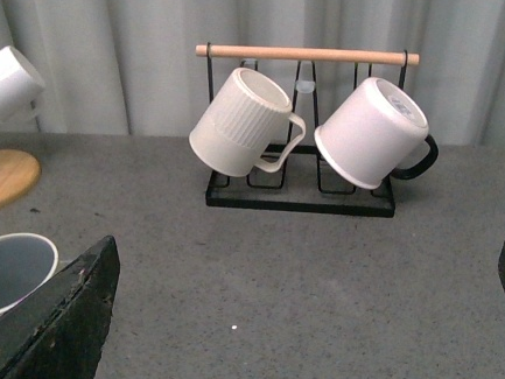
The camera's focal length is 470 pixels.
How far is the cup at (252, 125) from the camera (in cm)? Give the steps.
Real span ≈ 11.4 cm
Endpoints: (220, 173), (279, 87)
Span in pixels = √((279 - 220)² + (173 - 87)²) = 104 px
Distance from the camera = focal length × real span / span in pixels = 470 × 11.4 / 104 = 51.5 cm
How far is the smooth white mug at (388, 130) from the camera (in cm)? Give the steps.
Real span ≈ 11.0 cm
Endpoints: (343, 177), (416, 103)
Span in pixels = √((416 - 343)² + (177 - 103)²) = 104 px
Distance from the camera = focal length × real span / span in pixels = 470 × 11.0 / 104 = 49.7 cm
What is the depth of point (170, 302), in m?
0.434
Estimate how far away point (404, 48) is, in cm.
63.6
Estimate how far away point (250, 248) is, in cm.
49.6
